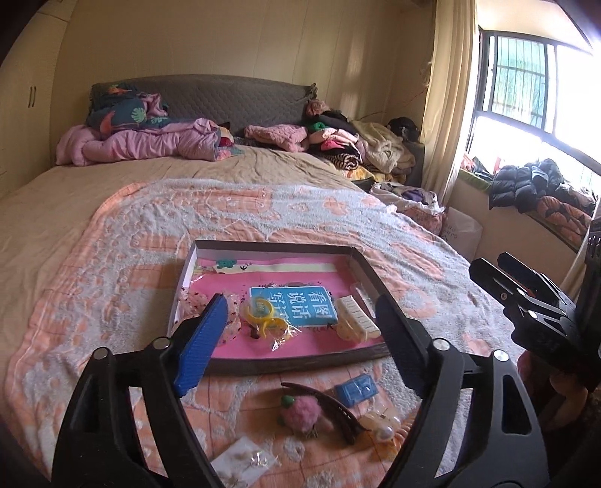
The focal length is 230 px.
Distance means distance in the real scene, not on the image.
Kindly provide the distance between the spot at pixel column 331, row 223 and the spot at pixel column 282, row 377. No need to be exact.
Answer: 453 mm or so.
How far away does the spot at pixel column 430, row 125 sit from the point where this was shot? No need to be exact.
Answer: I'd estimate 1593 mm.
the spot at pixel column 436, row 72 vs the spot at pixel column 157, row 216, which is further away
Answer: The spot at pixel column 436, row 72 is deeper.
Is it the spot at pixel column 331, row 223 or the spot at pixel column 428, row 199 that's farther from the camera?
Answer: I'd go with the spot at pixel column 428, row 199.
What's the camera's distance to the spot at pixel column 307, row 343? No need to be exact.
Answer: Close to 270 mm.
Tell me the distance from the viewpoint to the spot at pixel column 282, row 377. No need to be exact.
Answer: Somewhere near 223 mm.
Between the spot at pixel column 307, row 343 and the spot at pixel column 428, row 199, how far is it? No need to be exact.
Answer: ~1503 mm
